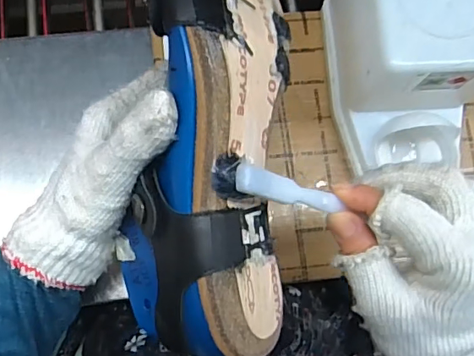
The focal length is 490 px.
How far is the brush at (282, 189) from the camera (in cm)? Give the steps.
Opposite edges: (215, 160), (341, 211)
Physical size across the line of sight ≈ 6.7 cm
Size in the image = √((341 − 215)² + (211 − 160)²) = 136 px
Distance from the camera = focal length × physical size ÷ size in the image = 490 × 6.7 ÷ 136 = 24.1 cm
